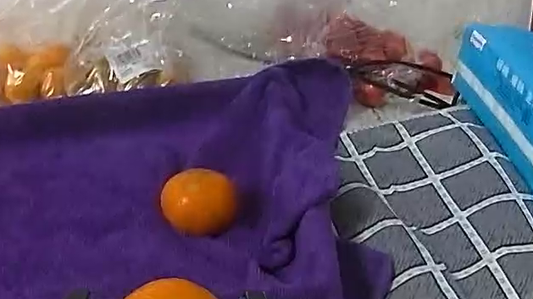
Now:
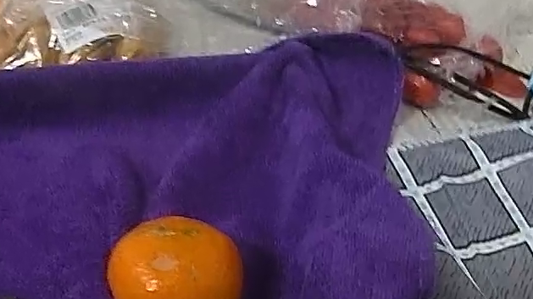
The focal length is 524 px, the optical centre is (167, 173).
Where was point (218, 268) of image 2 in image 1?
[221, 190]
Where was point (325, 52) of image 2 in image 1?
[298, 72]
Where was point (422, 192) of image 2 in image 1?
[361, 158]
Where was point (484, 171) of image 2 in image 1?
[406, 142]
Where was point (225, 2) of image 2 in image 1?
[230, 43]
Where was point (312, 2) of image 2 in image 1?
[288, 39]
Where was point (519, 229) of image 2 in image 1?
[428, 175]
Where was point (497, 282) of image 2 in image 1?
[407, 207]
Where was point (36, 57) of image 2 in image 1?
[100, 86]
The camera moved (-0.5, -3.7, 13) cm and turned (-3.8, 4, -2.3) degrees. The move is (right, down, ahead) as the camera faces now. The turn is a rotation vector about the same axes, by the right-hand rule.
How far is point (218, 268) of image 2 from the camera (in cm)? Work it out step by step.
In image 1: (221, 190)
Lens distortion: small
With the camera's turn undone = (221, 190) rotated by (3.8, -4, 2.3) degrees = (184, 157)
Parallax in y = 157 − 268 = -111 px
Pixels from centre = 157 − 173 = -16 px
Depth = (focal length × move down − pixels from centre × move ahead) ÷ parallax = (524 × (-3.7) − (-16) × 13) ÷ (-111) = (-1938.8 − (-208)) ÷ (-111) = -1730.8 ÷ (-111) = 15.6 cm
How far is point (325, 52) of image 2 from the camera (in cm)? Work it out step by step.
In image 1: (298, 72)
Lens distortion: too large to triangulate
Depth by eye ≈ 25.6 cm
